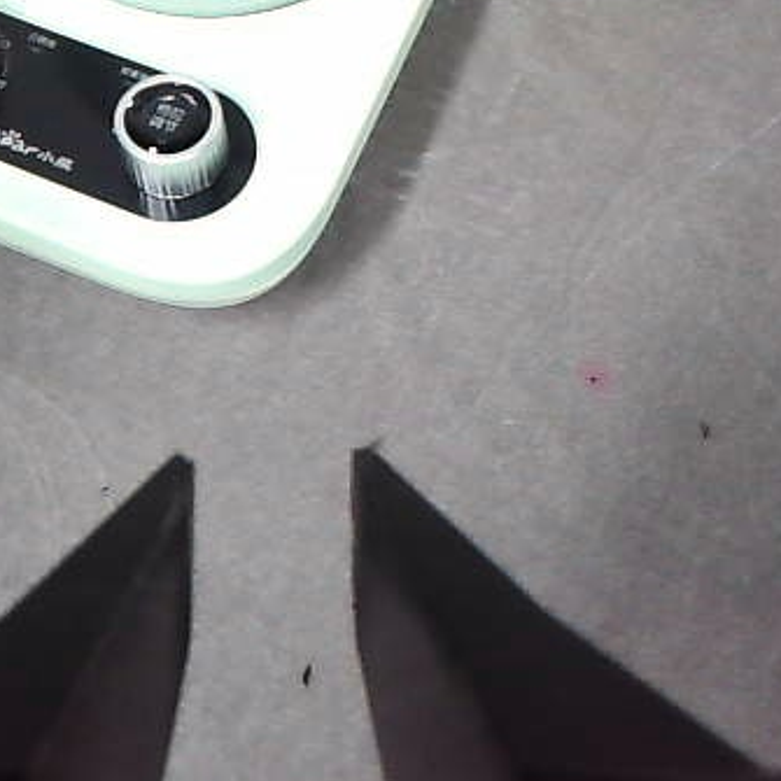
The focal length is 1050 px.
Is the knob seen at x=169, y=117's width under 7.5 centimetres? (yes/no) yes
